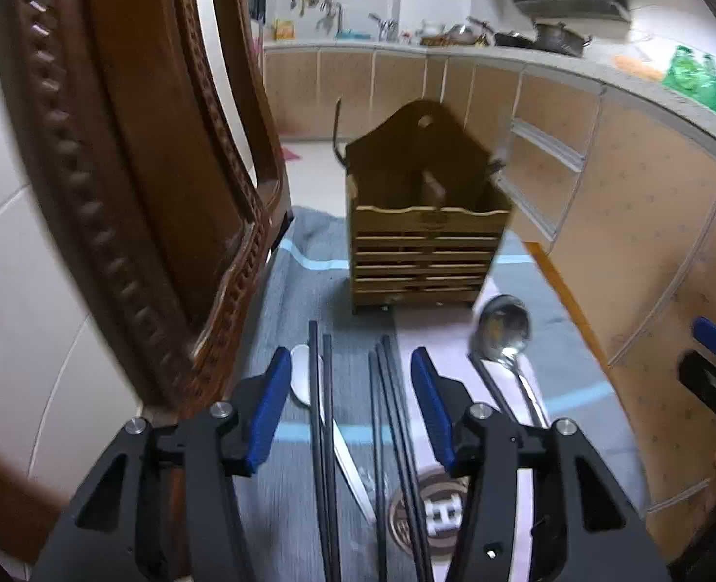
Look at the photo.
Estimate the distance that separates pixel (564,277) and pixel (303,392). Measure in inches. 32.0 inches.
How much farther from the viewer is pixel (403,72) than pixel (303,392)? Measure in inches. 56.5 inches.
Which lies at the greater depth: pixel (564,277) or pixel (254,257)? Pixel (564,277).
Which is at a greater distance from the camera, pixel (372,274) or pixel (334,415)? Pixel (372,274).
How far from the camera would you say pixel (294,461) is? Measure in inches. 7.8 inches.
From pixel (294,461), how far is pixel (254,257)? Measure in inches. 6.9 inches.
